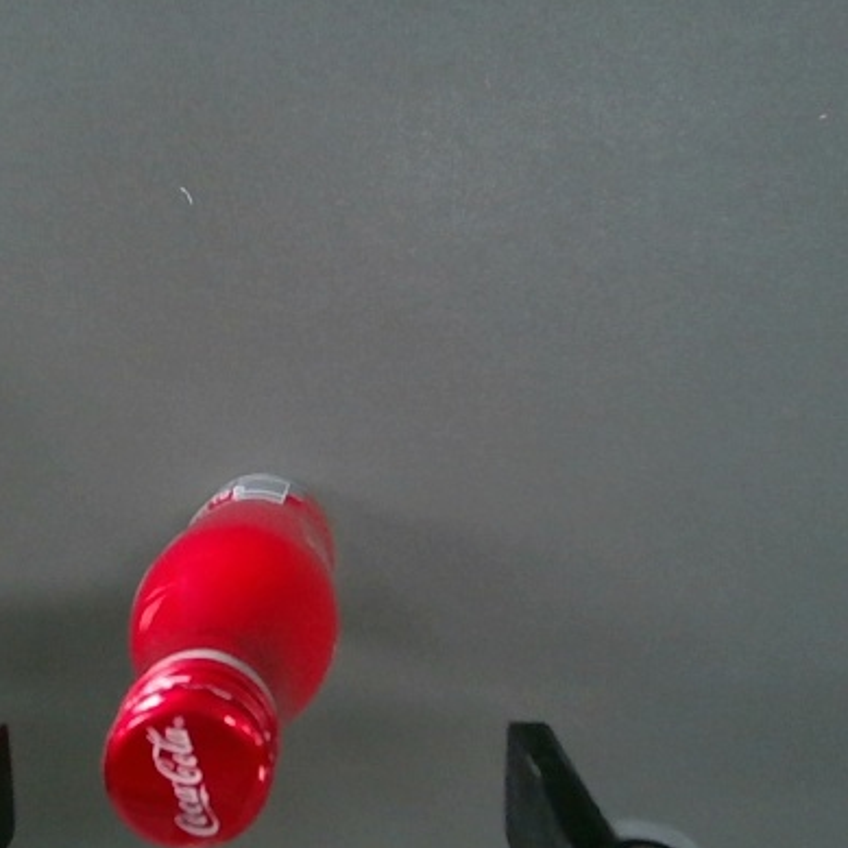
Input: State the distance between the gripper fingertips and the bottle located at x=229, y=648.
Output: About 0.7 inches
